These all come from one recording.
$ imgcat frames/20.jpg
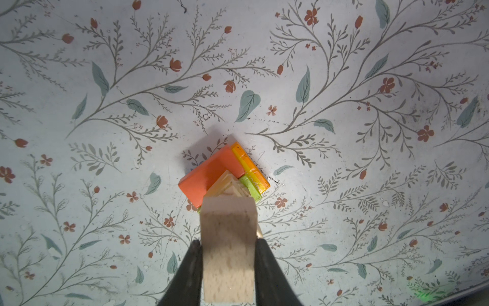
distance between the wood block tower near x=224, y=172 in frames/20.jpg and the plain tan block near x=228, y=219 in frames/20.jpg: 7.6 cm
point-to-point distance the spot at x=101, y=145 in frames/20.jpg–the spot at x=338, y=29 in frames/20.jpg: 26.2 cm
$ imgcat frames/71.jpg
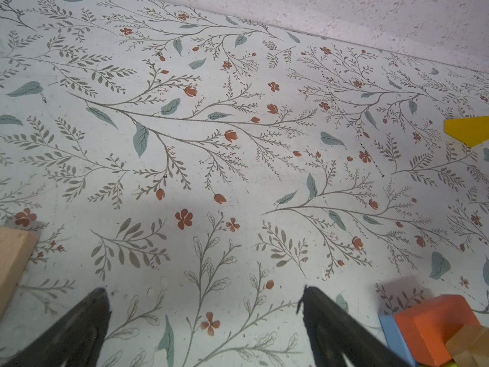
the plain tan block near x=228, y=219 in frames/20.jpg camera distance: 8.5 cm
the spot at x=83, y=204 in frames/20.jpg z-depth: 19.4 cm
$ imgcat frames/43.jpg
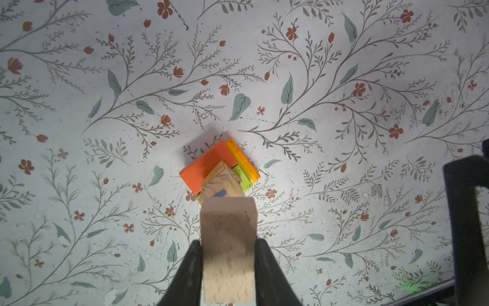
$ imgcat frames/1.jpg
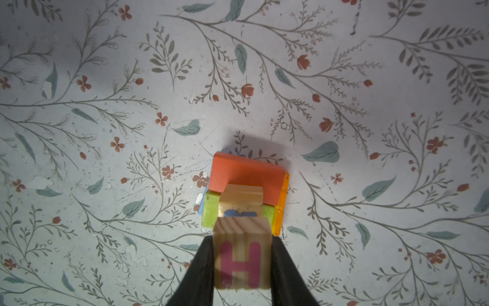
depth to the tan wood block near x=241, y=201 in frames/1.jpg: 11.4 cm
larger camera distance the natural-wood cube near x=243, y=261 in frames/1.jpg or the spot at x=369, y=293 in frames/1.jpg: the spot at x=369, y=293 in frames/1.jpg
